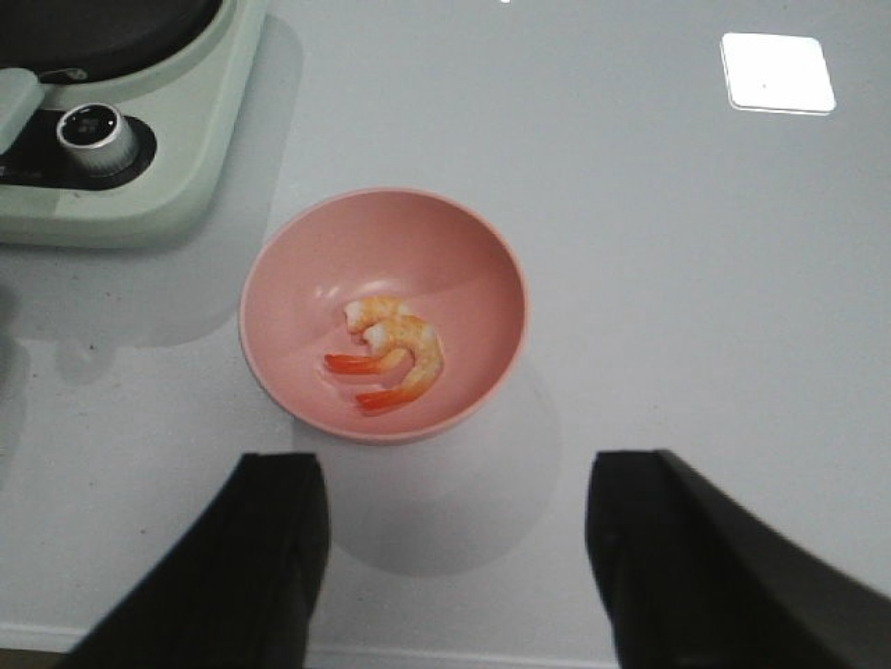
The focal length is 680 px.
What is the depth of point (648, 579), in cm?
8.6
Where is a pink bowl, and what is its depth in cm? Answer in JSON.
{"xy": [412, 244], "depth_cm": 36.8}
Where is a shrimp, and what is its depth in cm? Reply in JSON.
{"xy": [400, 333], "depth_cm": 35.5}
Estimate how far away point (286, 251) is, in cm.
34.3
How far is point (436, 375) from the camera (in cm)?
35.6
